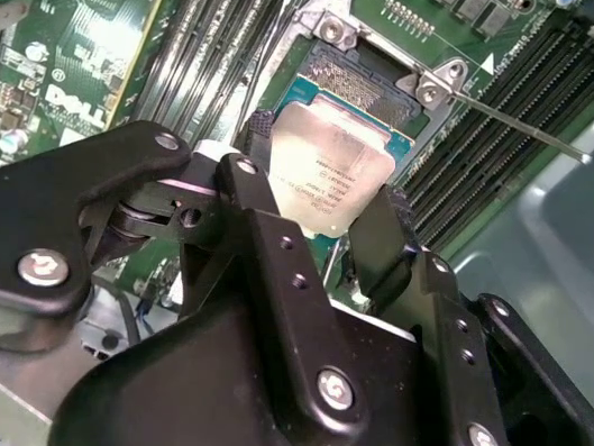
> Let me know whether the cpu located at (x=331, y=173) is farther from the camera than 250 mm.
No
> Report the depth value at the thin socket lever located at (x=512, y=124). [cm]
18.2 cm
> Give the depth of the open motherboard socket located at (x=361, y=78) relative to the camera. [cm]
17.6 cm
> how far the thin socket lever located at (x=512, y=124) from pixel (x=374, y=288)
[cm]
10.0 cm
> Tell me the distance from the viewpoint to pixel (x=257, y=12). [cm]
16.4 cm
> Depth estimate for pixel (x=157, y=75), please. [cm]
17.7 cm
